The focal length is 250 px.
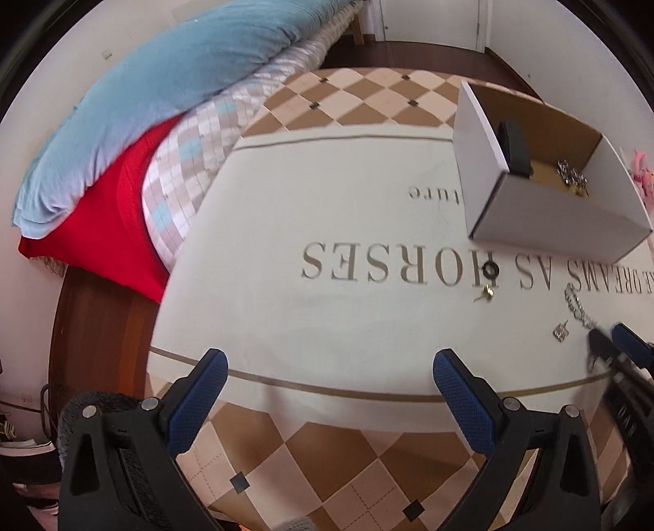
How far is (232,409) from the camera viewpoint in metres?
0.148

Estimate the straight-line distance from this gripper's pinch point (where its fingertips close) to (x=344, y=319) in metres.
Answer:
0.032

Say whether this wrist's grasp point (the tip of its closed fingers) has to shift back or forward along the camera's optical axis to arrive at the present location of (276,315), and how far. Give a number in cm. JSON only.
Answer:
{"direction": "forward", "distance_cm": 3.8}

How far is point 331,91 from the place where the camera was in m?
0.270

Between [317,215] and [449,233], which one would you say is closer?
[449,233]

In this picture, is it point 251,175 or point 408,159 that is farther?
point 251,175

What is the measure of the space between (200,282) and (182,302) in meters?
0.024

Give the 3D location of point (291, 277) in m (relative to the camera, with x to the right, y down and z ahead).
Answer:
(-0.027, 0.000, 0.178)

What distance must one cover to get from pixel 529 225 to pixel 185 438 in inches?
8.50

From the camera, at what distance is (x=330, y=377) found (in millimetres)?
147

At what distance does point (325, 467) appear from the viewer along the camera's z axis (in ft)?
0.410

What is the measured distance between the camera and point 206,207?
0.733 feet

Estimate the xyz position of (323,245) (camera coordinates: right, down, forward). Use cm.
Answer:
(-0.4, -2.3, 18.2)

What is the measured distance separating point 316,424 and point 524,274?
180 mm

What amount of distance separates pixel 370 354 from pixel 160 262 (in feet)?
0.917

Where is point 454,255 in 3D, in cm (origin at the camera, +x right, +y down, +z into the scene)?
(8.9, -1.6, 16.2)

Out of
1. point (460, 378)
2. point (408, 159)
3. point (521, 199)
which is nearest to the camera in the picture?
point (460, 378)

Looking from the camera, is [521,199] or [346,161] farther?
[346,161]

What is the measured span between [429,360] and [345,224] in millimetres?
114

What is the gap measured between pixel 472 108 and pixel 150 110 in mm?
352

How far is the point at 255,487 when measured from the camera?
0.405 feet

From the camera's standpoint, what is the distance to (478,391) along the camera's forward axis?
0.073 m

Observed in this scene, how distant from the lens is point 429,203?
0.180 metres

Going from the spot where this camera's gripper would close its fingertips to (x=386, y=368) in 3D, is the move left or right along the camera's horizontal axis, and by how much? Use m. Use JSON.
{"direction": "right", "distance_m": 0.035}

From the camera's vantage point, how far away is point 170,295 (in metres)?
0.193

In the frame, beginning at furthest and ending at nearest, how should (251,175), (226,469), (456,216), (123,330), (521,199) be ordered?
(123,330)
(251,175)
(456,216)
(226,469)
(521,199)

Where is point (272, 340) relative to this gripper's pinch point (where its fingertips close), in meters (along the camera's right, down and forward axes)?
(-0.038, 0.007, 0.032)
